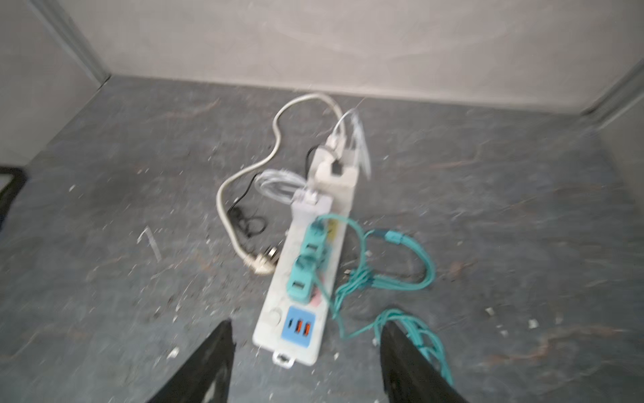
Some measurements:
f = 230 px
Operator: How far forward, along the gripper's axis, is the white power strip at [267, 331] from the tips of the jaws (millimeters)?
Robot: 111mm
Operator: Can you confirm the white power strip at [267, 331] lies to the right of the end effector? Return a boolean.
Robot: false
